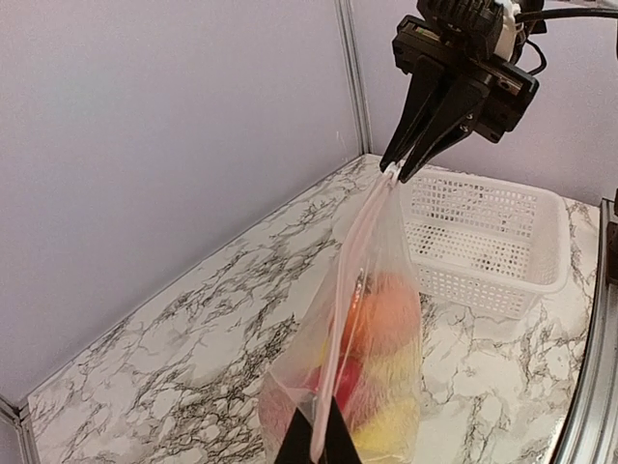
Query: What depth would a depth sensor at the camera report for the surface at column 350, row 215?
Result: 72.5 cm.
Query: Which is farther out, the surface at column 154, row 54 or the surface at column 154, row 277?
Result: The surface at column 154, row 277.
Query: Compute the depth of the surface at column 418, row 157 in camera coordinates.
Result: 19.6 cm.
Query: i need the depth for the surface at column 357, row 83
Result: 90.5 cm.
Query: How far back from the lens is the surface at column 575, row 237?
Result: 51.0 cm.
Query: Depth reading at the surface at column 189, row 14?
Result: 51.8 cm.
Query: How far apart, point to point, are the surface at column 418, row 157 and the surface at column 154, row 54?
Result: 56.4 cm.
